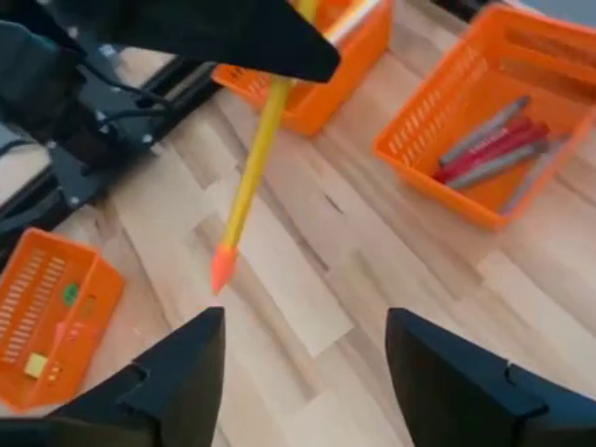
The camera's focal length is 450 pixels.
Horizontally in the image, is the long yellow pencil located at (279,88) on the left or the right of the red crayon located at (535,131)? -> left
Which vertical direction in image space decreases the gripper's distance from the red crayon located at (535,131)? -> up
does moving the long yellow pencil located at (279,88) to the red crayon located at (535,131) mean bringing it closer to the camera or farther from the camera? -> farther
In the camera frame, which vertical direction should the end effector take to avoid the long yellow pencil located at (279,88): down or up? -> down
